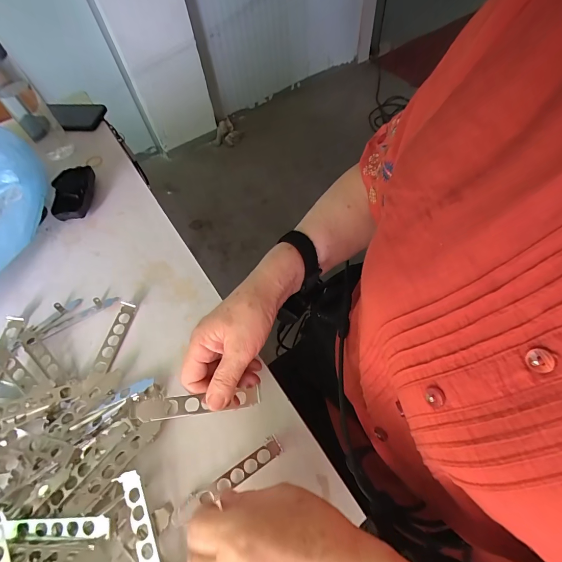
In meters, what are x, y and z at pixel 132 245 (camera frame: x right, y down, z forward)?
(-0.227, -0.055, 0.484)

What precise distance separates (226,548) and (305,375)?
0.878ft

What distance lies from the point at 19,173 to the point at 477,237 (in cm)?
51.4

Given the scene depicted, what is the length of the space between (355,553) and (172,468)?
0.671 ft

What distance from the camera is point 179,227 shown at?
4.581ft

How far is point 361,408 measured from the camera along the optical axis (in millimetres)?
329

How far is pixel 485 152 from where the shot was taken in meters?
0.192

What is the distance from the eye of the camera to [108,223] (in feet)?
1.665

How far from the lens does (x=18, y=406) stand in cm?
35.2

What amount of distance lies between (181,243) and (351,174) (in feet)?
0.858

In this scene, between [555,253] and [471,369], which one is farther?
[471,369]

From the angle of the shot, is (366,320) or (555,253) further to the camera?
(366,320)

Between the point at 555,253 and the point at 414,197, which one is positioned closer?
the point at 555,253

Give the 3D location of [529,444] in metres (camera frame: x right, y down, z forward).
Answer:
(0.128, 0.084, 0.163)

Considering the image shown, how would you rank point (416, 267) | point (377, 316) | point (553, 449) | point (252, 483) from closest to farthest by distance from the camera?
1. point (553, 449)
2. point (416, 267)
3. point (377, 316)
4. point (252, 483)

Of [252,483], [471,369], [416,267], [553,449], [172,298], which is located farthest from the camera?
[172,298]

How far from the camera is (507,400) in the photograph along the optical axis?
173 millimetres

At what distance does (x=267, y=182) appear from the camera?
1619 mm

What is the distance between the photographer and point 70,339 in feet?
1.325

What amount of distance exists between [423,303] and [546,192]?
0.087 meters

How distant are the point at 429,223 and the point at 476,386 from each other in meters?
0.104

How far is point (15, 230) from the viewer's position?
43.3 cm

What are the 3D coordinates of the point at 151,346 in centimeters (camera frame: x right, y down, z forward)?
(-16.0, 8.1, 39.3)
